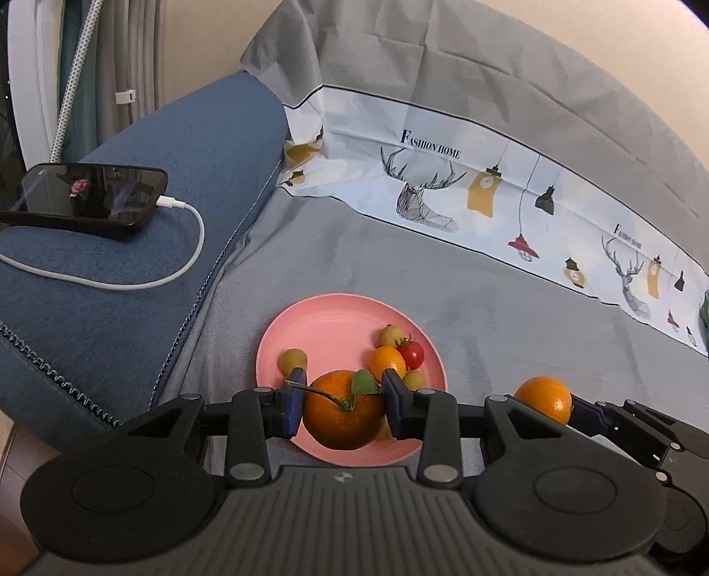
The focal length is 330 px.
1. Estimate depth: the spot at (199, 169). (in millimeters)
296mm
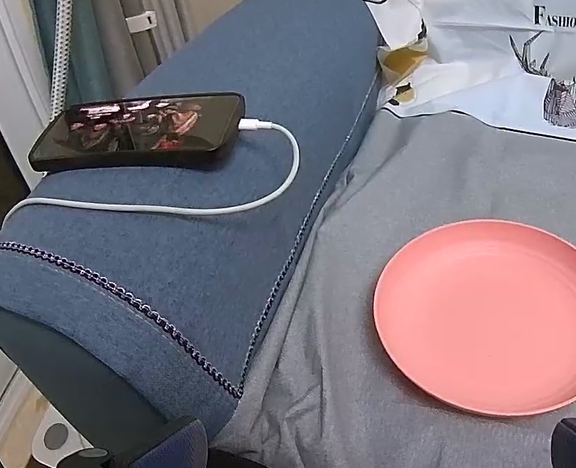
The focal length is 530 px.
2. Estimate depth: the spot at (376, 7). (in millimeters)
646mm
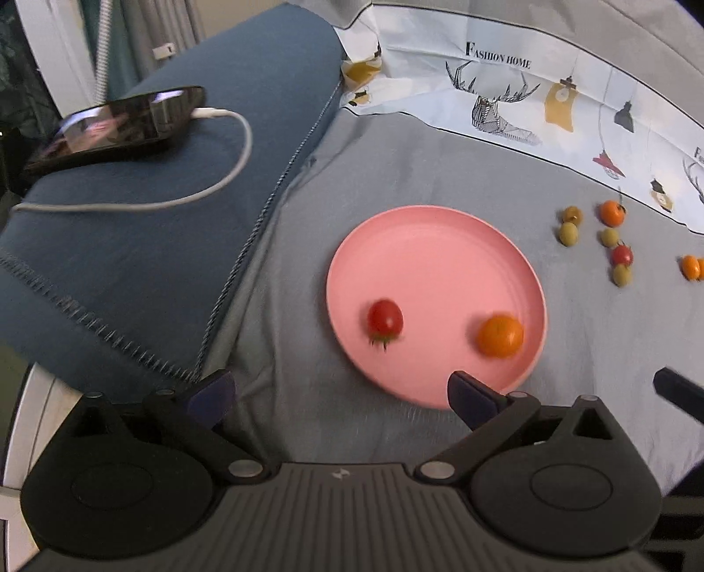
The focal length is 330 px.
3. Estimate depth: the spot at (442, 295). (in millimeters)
287mm
